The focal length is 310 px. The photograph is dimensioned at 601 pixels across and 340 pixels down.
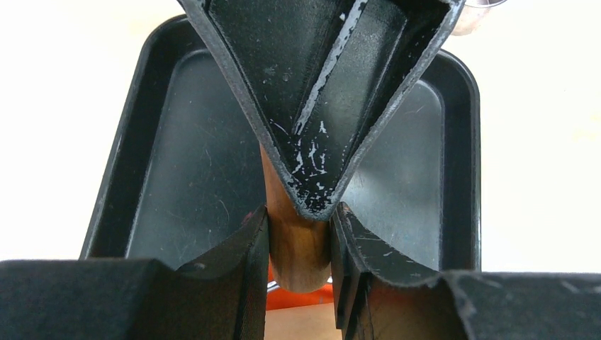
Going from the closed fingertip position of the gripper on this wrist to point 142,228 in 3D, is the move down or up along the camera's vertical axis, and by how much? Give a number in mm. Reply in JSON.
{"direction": "down", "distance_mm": 21}

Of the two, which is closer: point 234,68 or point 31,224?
point 234,68

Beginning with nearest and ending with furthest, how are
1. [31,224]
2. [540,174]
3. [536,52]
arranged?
[31,224] < [540,174] < [536,52]

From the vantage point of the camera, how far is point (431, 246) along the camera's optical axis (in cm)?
21.4

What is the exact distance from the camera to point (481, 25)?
25.8 centimetres

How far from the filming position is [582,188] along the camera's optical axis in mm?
229

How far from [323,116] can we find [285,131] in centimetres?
1.2

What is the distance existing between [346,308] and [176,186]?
6.70 inches

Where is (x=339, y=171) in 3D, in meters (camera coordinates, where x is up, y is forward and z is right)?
(0.000, 0.103, 0.011)

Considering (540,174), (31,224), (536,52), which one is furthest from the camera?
(536,52)

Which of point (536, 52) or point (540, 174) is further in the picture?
point (536, 52)

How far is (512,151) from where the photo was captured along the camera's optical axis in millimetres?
234

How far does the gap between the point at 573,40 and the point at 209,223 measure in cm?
33.4

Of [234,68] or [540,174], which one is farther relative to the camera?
[540,174]

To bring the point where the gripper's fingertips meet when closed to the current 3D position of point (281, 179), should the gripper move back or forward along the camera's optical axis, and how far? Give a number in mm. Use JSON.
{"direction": "back", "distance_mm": 47}

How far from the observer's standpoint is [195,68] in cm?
23.7

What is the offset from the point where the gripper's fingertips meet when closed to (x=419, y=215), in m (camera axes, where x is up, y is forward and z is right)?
(-0.013, 0.069, 0.081)

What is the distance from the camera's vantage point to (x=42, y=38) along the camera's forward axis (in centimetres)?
23.9

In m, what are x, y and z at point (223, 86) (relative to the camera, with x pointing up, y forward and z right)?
(0.064, 0.235, -0.063)

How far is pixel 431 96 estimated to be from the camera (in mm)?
241

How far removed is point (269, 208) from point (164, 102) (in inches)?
6.09

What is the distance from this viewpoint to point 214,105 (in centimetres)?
23.1

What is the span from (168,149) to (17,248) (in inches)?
4.55

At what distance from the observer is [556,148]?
0.24m

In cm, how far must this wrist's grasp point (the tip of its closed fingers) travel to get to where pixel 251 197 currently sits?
7.7

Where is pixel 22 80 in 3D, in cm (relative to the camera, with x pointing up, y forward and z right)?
(6.8, 23.0, -21.5)

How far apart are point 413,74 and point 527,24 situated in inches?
10.38
